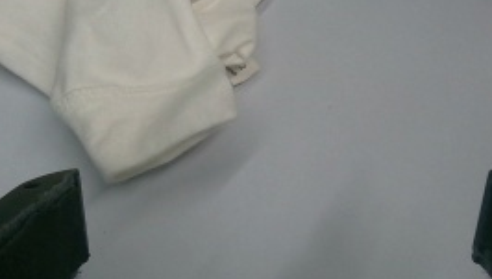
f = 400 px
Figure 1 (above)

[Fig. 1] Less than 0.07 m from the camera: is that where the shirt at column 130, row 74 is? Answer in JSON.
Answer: {"result": false}
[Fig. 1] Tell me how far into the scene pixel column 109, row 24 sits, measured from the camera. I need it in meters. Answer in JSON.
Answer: {"result_m": 0.169}
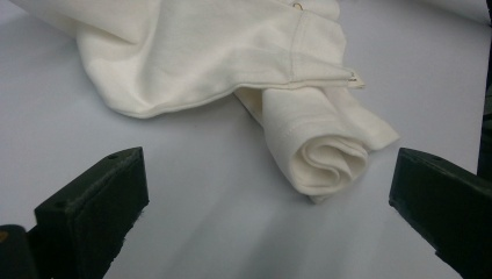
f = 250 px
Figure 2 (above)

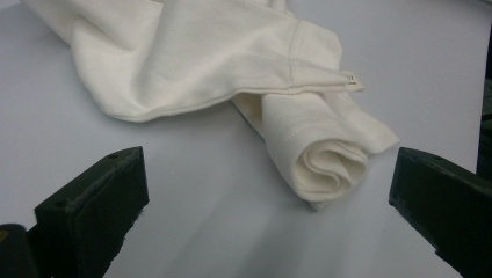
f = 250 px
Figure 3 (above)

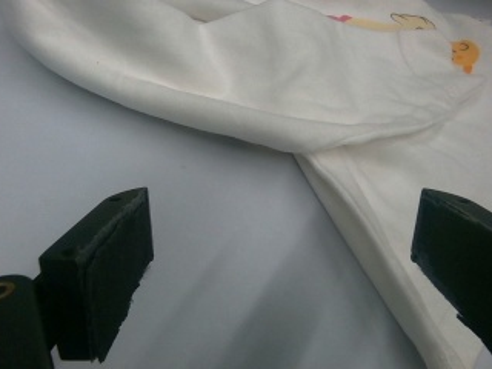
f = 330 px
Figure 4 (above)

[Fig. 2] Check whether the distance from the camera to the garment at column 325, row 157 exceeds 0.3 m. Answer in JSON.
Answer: {"result": false}
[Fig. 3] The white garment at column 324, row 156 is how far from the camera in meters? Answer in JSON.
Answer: {"result_m": 0.141}
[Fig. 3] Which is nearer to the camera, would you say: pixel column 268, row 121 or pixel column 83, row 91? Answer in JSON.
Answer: {"result": "pixel column 268, row 121"}
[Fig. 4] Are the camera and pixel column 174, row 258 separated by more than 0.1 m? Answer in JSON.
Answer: {"result": true}
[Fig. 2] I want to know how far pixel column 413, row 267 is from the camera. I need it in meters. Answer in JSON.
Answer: {"result_m": 0.136}
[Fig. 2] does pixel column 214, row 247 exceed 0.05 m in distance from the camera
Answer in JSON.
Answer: {"result": true}
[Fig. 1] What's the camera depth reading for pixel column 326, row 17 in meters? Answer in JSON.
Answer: {"result_m": 0.242}
